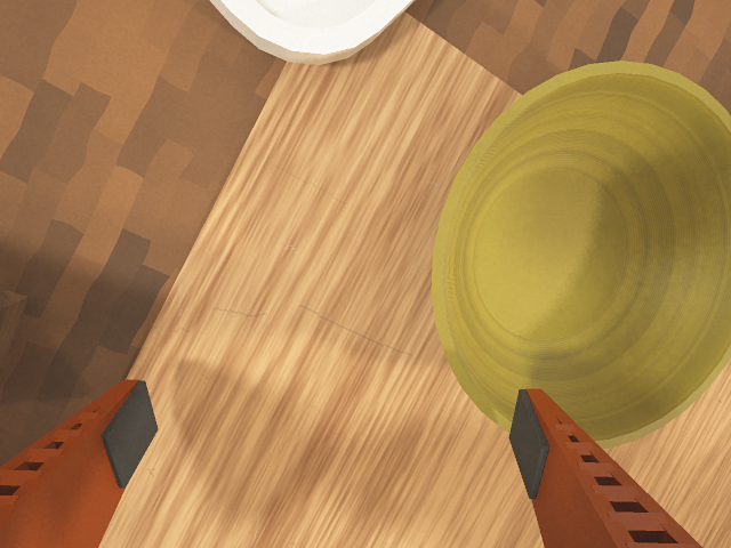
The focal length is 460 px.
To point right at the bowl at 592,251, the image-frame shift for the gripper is up.
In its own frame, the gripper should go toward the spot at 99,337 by 0.067 m to the left and 0.012 m up.
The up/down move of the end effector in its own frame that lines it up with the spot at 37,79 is 0.079 m up.
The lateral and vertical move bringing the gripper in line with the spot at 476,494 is 0.049 m to the right and 0.061 m down.
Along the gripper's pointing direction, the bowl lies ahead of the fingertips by 0.055 m.
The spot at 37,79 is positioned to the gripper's left.
